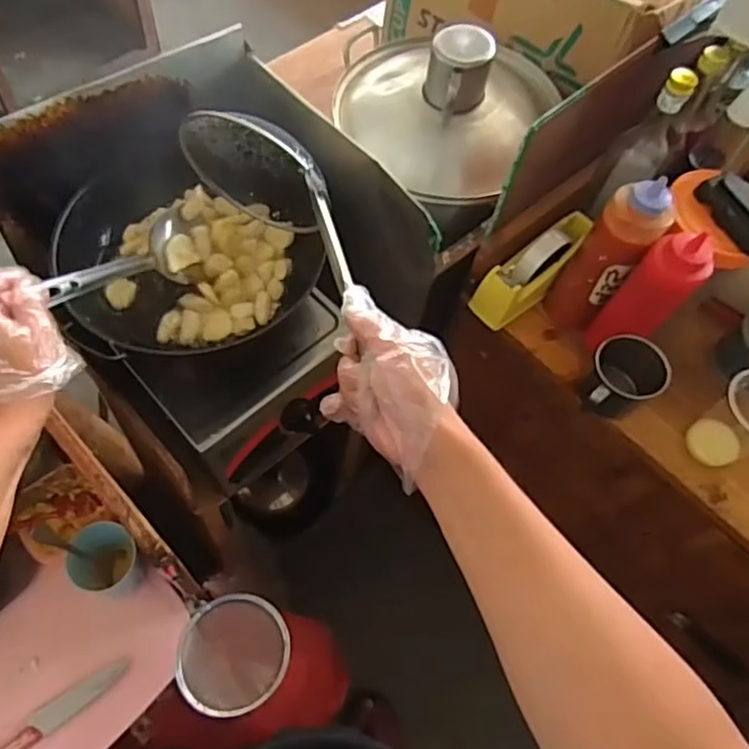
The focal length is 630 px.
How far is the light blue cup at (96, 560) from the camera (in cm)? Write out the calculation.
Opposite edges: (65, 556), (137, 556)
Physical size ≈ 8.2 cm
Size in the image = 137 - 65 = 72 px
Depth = focal length * physical size / size in the image = 630 * 8.2 / 72 = 71.8 cm
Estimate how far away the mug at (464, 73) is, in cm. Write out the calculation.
Opposite edges: (473, 23), (448, 113)
Physical size ≈ 11.8 cm
Size in the image = sqrt((473 - 448)^2 + (113 - 23)^2) = 93 px
Depth = focal length * physical size / size in the image = 630 * 11.8 / 93 = 79.9 cm
